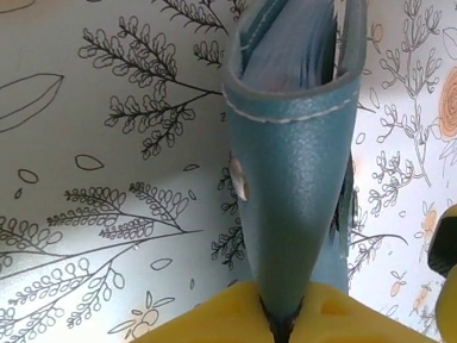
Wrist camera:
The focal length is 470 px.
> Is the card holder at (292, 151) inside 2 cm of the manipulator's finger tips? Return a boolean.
False
